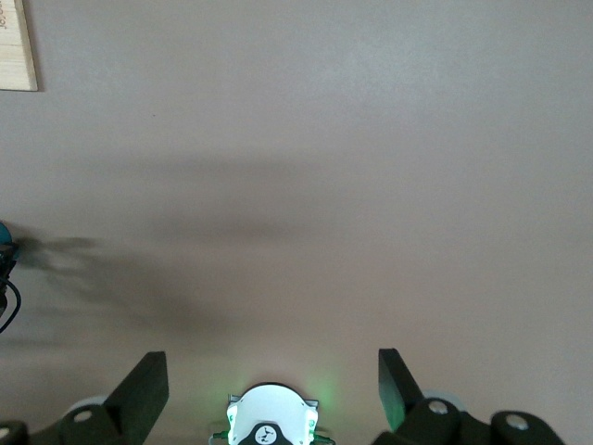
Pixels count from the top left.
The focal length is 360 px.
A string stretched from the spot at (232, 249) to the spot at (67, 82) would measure 37.6 centimeters.
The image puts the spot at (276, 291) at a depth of 66.4 centimeters.
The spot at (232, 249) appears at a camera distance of 64.1 centimeters.
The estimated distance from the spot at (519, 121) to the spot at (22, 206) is 85.0 centimeters.
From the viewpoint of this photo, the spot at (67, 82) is 56.5 centimeters away.
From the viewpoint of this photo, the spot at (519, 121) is 55.7 centimeters away.
